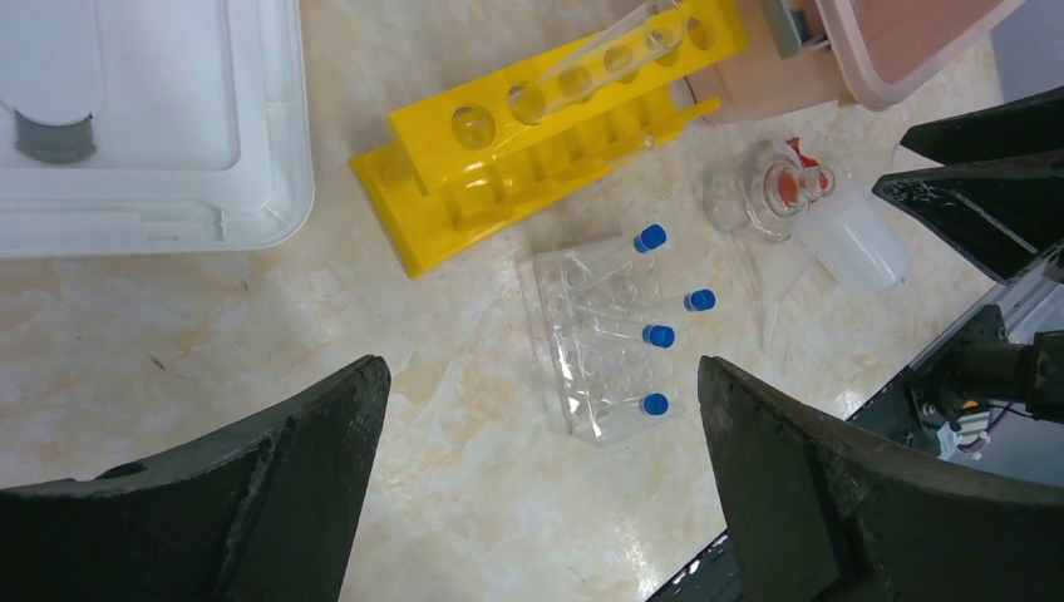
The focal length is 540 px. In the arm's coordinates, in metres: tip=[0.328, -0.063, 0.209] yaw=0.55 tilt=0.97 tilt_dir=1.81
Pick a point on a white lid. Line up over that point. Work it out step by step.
White lid: at (178, 72)
Where the gripper would land: (410, 342)
Gap right in the image ≈ -0.122 m
Gap up in the image ≈ 0.140 m
Image right, in the arm's axes = (cos(yaw), sin(yaw)) = (cos(0.55), sin(0.55)) = (0.853, 0.523)
Image up, in the arm's axes = (-sin(yaw), cos(yaw)) = (-0.523, 0.853)
Move = gap right · image right + gap up · image up = -0.122 · (0.853, 0.523) + 0.140 · (-0.523, 0.853) = (-0.177, 0.056) m
Goal = tip + move = (0.328, -0.063) + (-0.177, 0.056) = (0.151, -0.007) m
Distance to move = √((-0.177)² + 0.056²) = 0.186 m
Already lined up (within 0.02 m)? 0.186 ≥ 0.02, so no
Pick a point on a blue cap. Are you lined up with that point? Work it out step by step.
Blue cap: at (659, 335)
Where the gripper would land: (410, 342)
Gap right in the image ≈ 0.130 m
Gap up in the image ≈ 0.006 m
Image right, in the arm's axes = (cos(yaw), sin(yaw)) = (cos(0.55), sin(0.55)) = (0.853, 0.523)
Image up, in the arm's axes = (-sin(yaw), cos(yaw)) = (-0.523, 0.853)
Move = gap right · image right + gap up · image up = 0.130 · (0.853, 0.523) + 0.006 · (-0.523, 0.853) = (0.108, 0.073) m
Goal = tip + move = (0.328, -0.063) + (0.108, 0.073) = (0.436, 0.010) m
Distance to move = √(0.108² + 0.073²) = 0.130 m
Lined up (within 0.02 m)? 0.130 ≥ 0.02, so no
